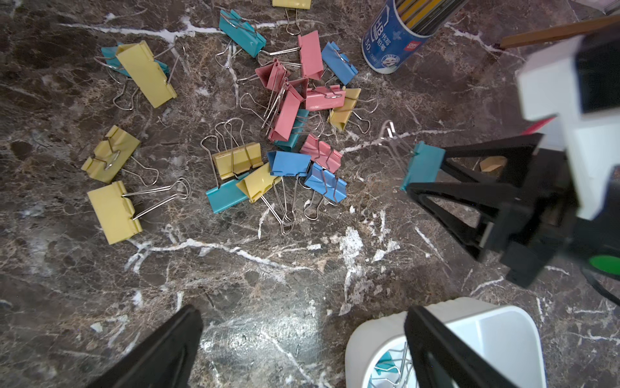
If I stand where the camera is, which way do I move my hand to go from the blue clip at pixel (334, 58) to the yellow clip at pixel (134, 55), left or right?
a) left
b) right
a

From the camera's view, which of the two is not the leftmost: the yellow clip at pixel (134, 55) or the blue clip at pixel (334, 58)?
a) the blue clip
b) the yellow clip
a

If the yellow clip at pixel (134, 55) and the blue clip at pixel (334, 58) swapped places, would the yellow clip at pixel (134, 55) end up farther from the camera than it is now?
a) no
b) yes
b

